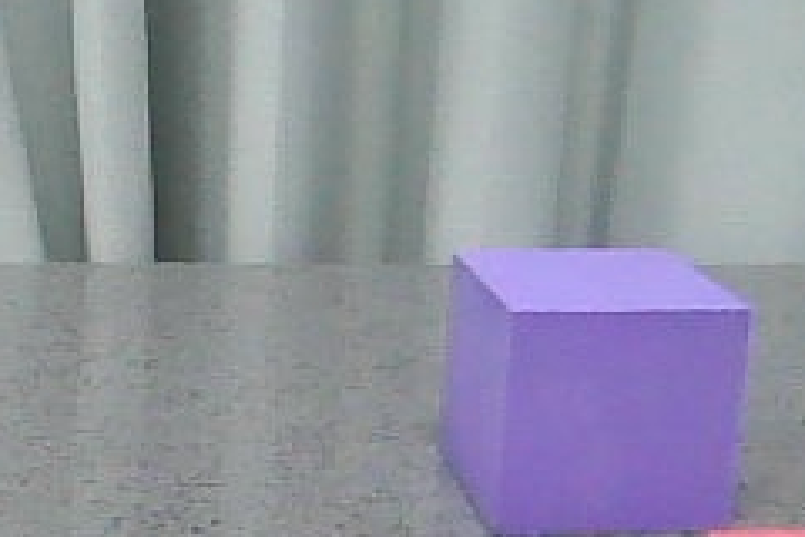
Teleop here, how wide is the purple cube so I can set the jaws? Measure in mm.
Maybe 79 millimeters.
